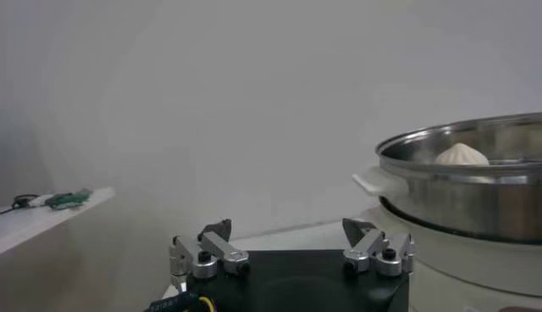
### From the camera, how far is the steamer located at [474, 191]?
That's 253mm.

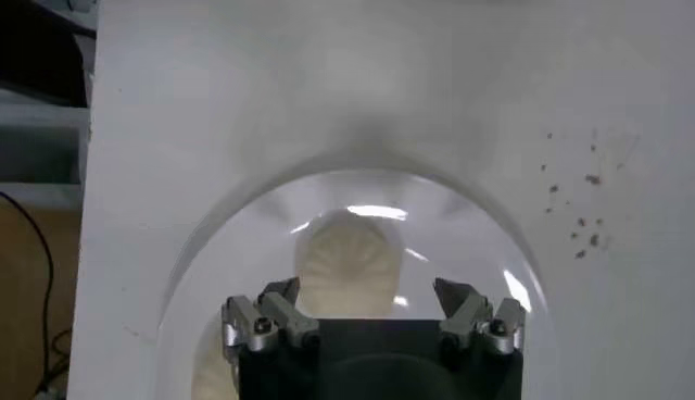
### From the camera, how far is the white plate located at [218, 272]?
That's 272mm.

